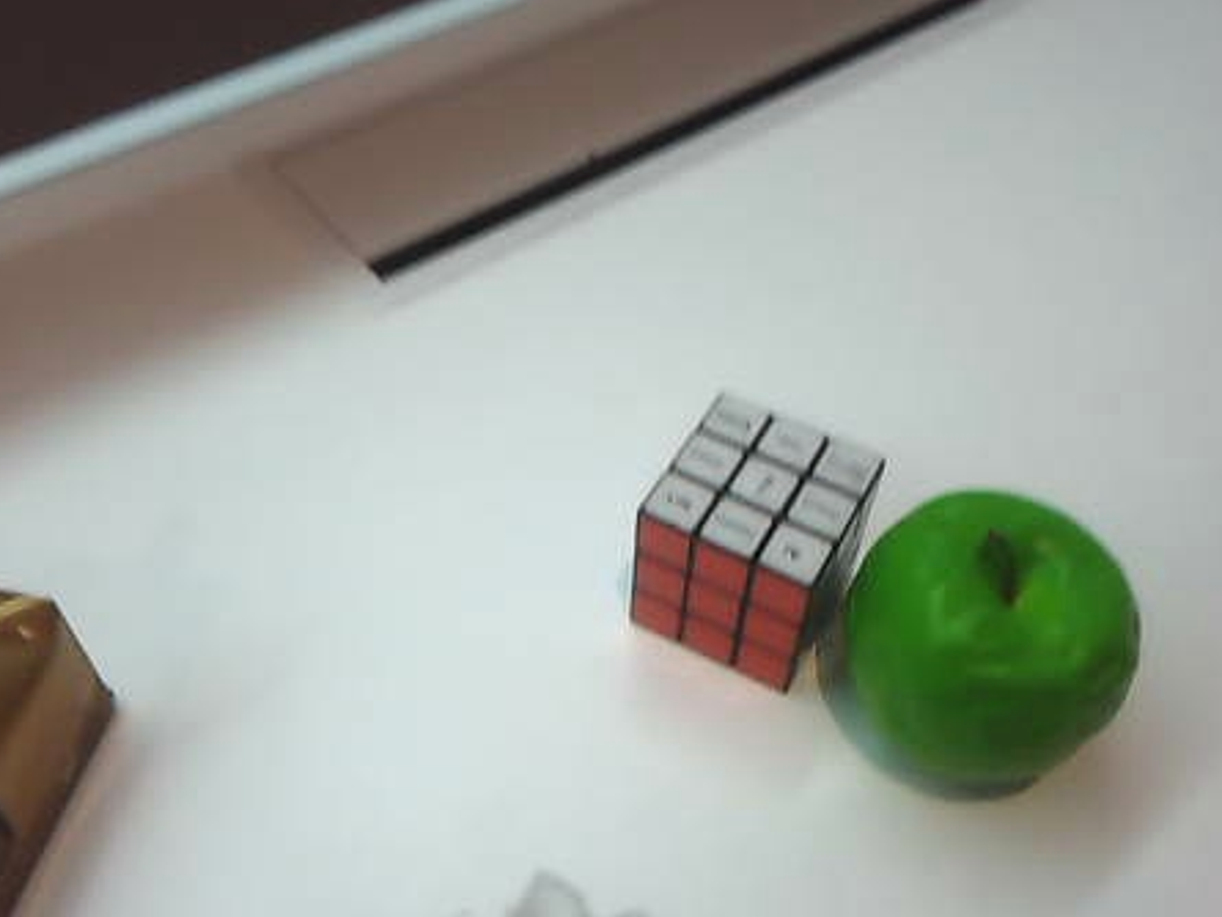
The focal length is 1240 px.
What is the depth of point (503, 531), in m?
0.431
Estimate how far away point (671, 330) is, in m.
0.494
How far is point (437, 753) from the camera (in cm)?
37.9
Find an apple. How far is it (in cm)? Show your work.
Location: (992, 627)
Opposite edges: (897, 522), (1077, 747)
Apparent size = sqrt((1077 - 897)**2 + (747 - 522)**2) = 288 px
Physical size ~ 7.7 cm
Distance = focal length * physical size / apparent size = 1240 * 7.7 / 288 = 33.2 cm
